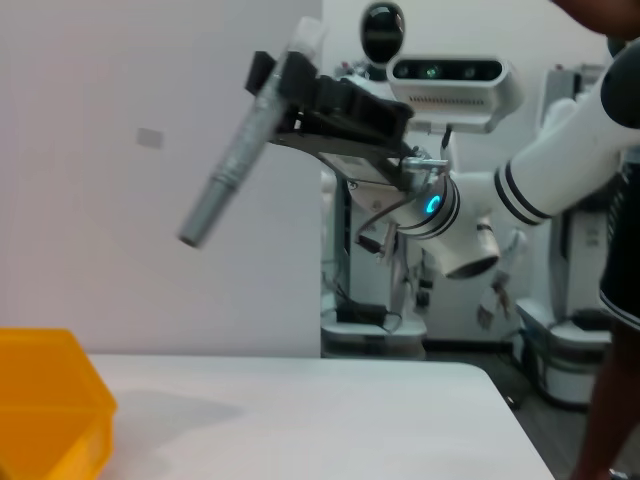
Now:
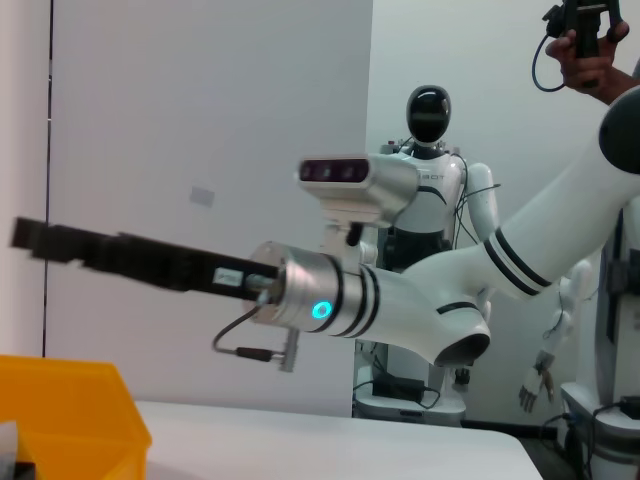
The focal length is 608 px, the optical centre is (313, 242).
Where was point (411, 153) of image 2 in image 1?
[366, 76]
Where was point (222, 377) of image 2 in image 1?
[187, 326]
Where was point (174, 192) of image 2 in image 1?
[120, 133]
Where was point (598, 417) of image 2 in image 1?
[553, 331]
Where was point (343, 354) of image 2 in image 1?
[311, 296]
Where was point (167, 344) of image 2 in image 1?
[126, 295]
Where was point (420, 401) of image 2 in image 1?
[382, 325]
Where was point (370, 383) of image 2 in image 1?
[334, 311]
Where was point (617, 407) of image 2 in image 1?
[570, 320]
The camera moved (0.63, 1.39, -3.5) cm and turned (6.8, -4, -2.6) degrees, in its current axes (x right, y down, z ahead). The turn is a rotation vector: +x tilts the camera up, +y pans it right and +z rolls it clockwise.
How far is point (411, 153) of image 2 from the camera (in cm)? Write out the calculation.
Same point in image 1: (366, 76)
Lens distortion: small
Without the rotation = (366, 76) rotated by (-6.8, 4, 2.6) degrees = (413, 154)
Parallax in x = 413 - 411 = 2 px, too small to triangulate
Estimated depth ≈ 237.6 cm
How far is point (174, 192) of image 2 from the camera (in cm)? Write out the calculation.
Same point in image 1: (120, 133)
Lens distortion: small
Without the rotation = (120, 133) rotated by (-6.8, 4, 2.6) degrees = (172, 200)
Parallax in y = 200 - 192 = 8 px, too small to triangulate
Estimated depth ≈ 78.8 cm
